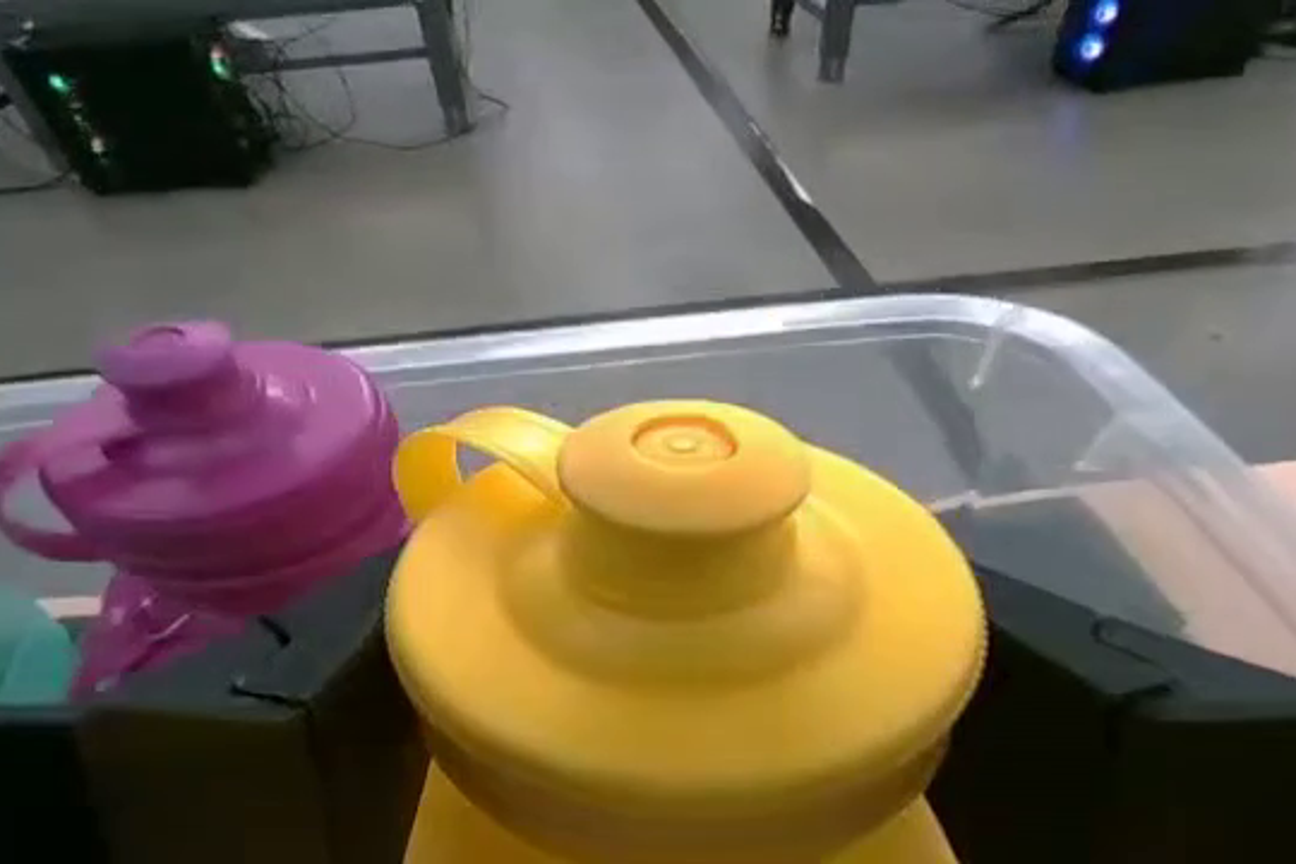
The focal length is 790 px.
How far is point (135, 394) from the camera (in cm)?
13.5
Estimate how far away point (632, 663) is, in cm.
6.7
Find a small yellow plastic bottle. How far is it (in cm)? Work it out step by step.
Location: (678, 630)
Endpoints: (387, 631), (987, 631)
Apparent size = 987 - 387 = 600 px
Physical size ≈ 5.4 cm
Distance from the camera = focal length · physical size / apparent size = 790 · 5.4 / 600 = 7.1 cm
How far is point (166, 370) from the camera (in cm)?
13.6
